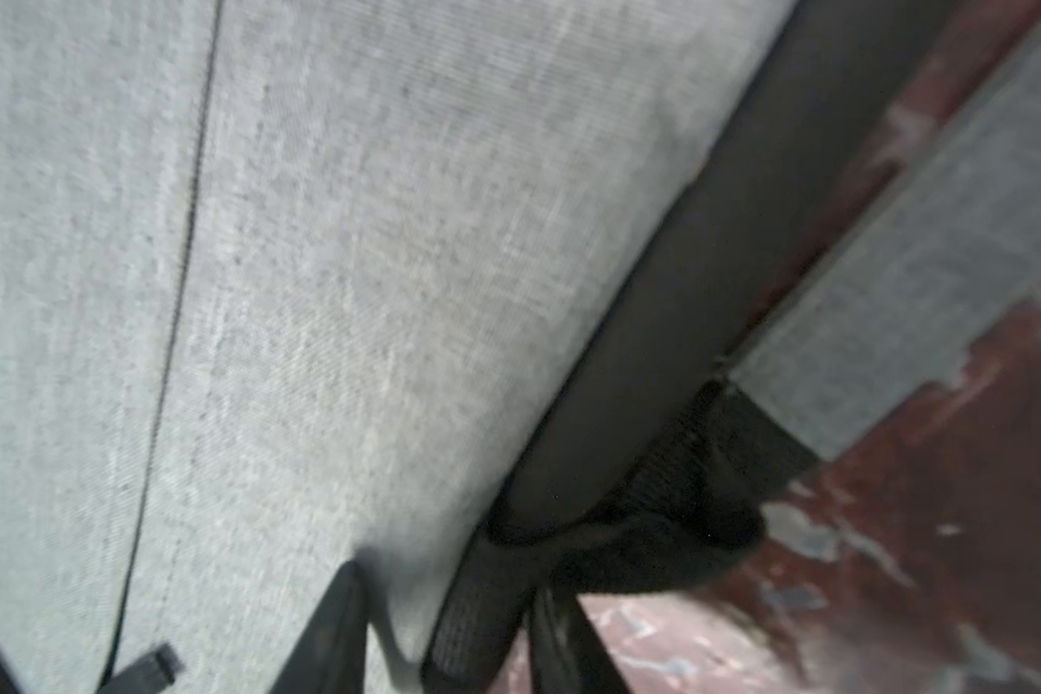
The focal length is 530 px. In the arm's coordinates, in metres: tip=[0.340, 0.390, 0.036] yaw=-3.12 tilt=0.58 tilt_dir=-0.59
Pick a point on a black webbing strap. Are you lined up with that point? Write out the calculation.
Black webbing strap: pixel (626, 509)
Going straight down, the gripper lands at: (449, 587)
Gap right in the image ≈ 0.028 m
Gap up in the image ≈ 0.016 m
Image right, in the arm's axes = (cos(yaw), sin(yaw)) = (cos(-3.12), sin(-3.12)) = (-1.000, -0.022)
Image up, in the arm's axes = (-sin(yaw), cos(yaw)) = (0.022, -1.000)
Move = gap right · image right + gap up · image up = 0.028 · (-1.000, -0.022) + 0.016 · (0.022, -1.000) = (-0.028, -0.017) m
Target = tip + move = (0.340, 0.390) + (-0.028, -0.017) = (0.312, 0.373) m
Length of the move = √((-0.028)² + (-0.017)²) = 0.033 m
Lined up (within 0.02 m)? 0.033 ≥ 0.02, so no
